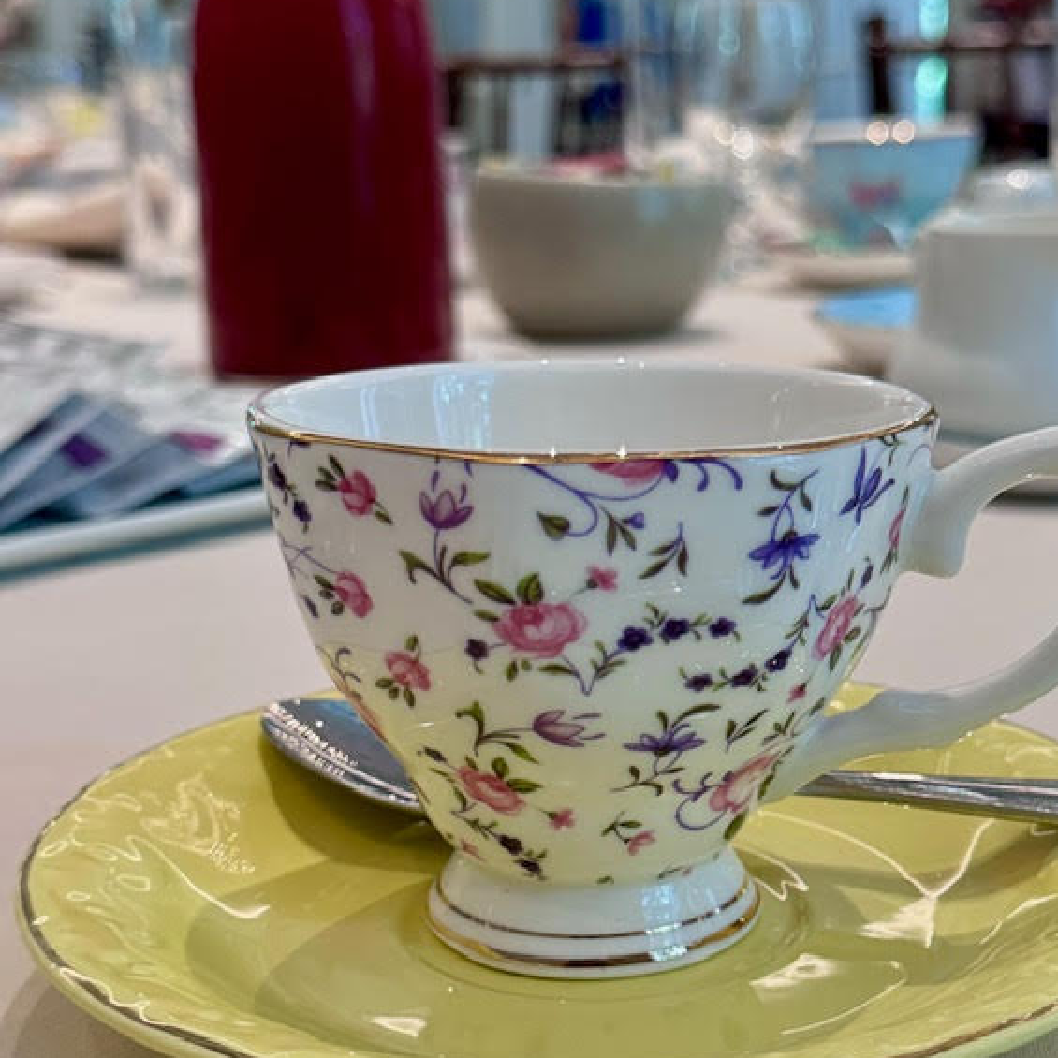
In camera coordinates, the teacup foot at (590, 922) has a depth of 36.8 cm.
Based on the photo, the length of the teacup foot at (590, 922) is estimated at 4.4 cm.
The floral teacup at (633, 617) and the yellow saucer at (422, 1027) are 5.9 cm apart.
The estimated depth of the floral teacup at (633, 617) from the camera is 34.2 cm.
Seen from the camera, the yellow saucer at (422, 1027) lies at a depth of 34.4 cm.
